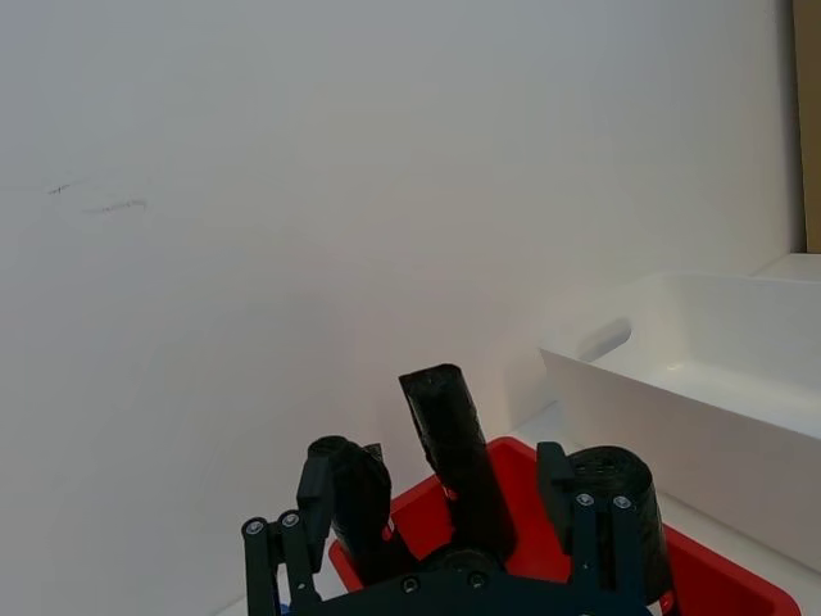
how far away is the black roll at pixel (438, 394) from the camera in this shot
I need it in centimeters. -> Approximately 36.1 cm.
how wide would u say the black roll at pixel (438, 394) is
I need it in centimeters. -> Approximately 4.1 cm.
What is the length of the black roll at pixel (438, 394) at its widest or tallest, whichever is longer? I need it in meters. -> Approximately 0.150 m.
